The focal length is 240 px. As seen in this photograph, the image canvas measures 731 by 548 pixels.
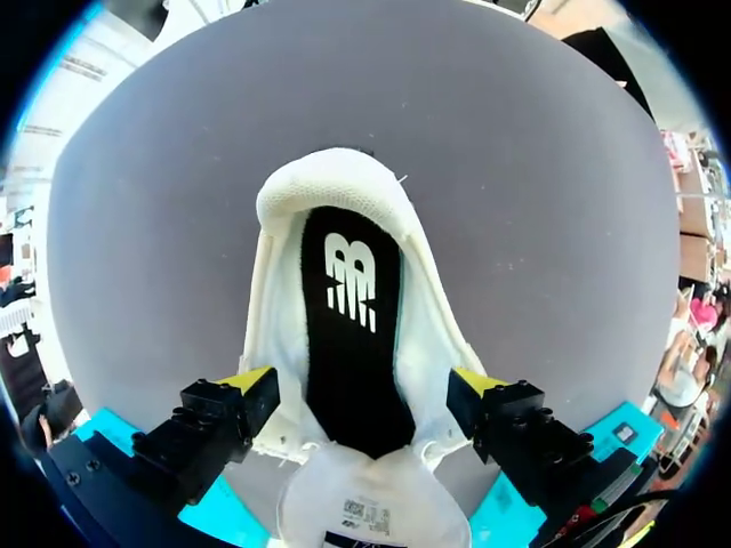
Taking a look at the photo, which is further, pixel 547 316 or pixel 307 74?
pixel 547 316

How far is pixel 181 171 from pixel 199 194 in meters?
0.041

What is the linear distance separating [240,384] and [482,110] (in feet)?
0.853

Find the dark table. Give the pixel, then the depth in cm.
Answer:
(537, 206), 17.0 cm

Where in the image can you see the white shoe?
[270, 308]

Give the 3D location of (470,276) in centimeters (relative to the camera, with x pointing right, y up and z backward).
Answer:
(8.5, 0.2, -18.0)

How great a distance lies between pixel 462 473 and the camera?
8.53 inches

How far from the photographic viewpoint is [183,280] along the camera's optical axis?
7.23 inches

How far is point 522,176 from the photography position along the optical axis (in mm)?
167

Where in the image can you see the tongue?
(371, 502)

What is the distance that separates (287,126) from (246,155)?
43 millimetres

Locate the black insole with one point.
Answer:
(348,343)

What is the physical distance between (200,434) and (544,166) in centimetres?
29.0

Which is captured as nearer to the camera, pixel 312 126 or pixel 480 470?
pixel 312 126

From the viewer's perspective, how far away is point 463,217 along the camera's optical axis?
6.84 inches

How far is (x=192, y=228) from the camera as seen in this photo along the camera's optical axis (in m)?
0.177

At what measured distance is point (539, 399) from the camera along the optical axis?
5.9 cm

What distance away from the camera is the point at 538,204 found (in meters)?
0.170

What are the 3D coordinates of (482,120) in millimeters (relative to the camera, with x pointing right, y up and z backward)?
(105, 140, -160)

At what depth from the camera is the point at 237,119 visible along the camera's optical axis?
16.2 centimetres
